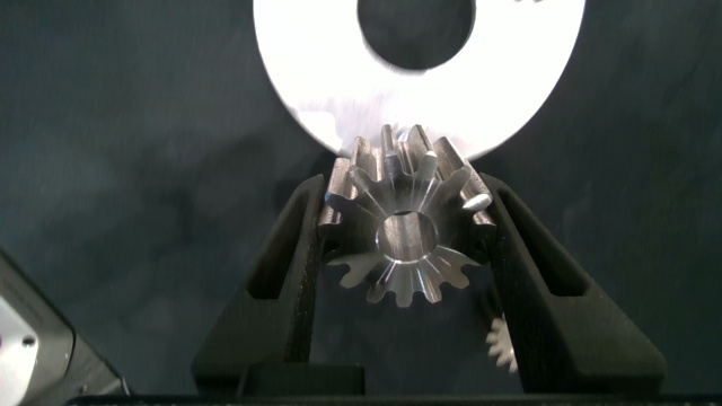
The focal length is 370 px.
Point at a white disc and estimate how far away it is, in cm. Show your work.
Pixel: (472, 97)
Opposite edges: (271, 79), (557, 79)
Apparent span = 557 − 271 = 286 px
True span ≈ 12.7 cm
Depth = focal length × true span ÷ apparent span = 370 × 12.7 ÷ 286 = 16.4 cm
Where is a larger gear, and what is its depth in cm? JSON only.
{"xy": [407, 195], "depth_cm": 10.0}
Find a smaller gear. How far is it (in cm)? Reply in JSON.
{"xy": [498, 337], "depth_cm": 18.2}
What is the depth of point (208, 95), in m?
0.175
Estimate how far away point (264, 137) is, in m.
0.180
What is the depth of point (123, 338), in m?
0.223
